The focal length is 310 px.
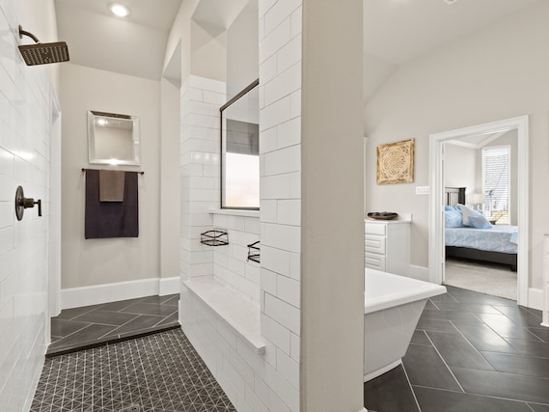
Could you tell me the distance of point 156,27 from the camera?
3187 mm

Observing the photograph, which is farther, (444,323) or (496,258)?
(496,258)

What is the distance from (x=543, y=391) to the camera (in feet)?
5.93

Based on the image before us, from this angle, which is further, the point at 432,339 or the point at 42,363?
the point at 432,339

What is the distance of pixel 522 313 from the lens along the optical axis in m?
3.10

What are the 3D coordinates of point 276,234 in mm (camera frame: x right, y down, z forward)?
(8, 121, 1283)

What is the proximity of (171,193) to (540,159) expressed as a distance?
13.4 ft

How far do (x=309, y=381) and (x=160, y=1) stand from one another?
3.29 m

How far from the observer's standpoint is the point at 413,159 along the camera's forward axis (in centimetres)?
452

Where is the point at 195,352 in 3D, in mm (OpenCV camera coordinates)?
(-598, 1106, 2304)

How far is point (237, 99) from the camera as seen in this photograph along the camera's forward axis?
7.73 ft

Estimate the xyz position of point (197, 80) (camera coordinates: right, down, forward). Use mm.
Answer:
(-659, -1070, 2604)

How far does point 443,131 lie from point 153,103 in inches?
148

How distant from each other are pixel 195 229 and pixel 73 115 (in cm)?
196

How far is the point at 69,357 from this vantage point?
222 centimetres

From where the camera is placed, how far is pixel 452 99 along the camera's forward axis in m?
4.05

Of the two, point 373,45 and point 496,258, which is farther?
point 496,258

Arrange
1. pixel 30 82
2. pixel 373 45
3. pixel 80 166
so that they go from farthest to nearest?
pixel 373 45, pixel 80 166, pixel 30 82

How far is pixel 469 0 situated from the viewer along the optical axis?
11.0ft

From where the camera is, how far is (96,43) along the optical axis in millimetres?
3083

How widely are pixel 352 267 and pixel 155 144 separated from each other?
10.2ft

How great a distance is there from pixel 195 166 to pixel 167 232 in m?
1.42

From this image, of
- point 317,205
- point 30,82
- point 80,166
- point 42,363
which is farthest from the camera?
point 80,166
